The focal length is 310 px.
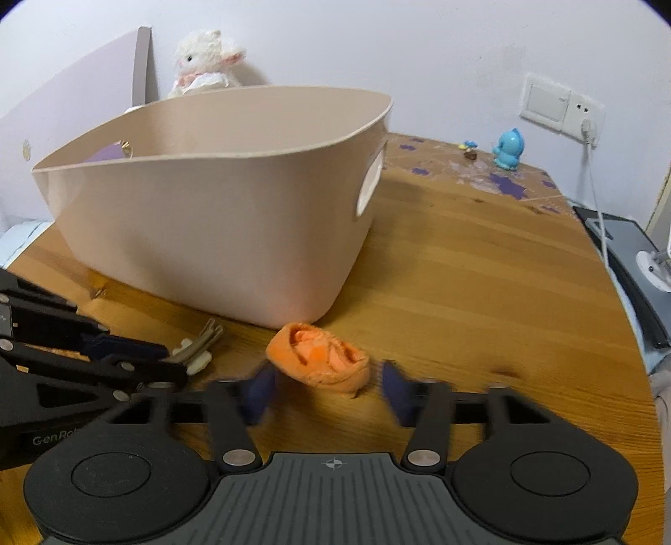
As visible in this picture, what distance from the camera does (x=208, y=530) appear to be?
0.04m

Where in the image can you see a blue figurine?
(508, 149)

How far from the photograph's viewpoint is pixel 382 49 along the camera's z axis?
41.8 centimetres

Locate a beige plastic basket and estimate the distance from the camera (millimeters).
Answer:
(218, 201), 119 millimeters

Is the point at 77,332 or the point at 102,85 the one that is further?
the point at 102,85

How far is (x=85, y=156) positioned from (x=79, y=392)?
28.8 centimetres

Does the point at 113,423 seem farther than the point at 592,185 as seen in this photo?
No

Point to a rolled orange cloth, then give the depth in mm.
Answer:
[321,359], 138 mm

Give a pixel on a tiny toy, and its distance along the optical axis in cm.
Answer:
(470, 150), 44.5 cm

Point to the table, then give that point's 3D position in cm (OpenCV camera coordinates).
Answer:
[461, 260], at (11.0, -2.9, 25.3)

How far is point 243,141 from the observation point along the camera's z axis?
0.993 ft

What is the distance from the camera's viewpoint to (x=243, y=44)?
456 millimetres

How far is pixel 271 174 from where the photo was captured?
0.356 ft

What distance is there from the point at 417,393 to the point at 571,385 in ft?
0.50

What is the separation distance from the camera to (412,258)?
9.97 inches

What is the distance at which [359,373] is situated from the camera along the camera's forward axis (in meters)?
0.14

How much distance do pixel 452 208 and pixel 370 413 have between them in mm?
251

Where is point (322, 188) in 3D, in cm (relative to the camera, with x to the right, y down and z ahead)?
(-0.4, -4.3, 12.2)

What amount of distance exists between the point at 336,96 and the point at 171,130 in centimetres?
21.0

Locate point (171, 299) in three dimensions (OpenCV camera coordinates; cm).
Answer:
(-11.3, 0.4, 19.9)

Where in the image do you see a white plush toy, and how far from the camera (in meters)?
[206,63], 0.408 meters

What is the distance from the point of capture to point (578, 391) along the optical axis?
6.27 inches

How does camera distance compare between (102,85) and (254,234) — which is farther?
(102,85)
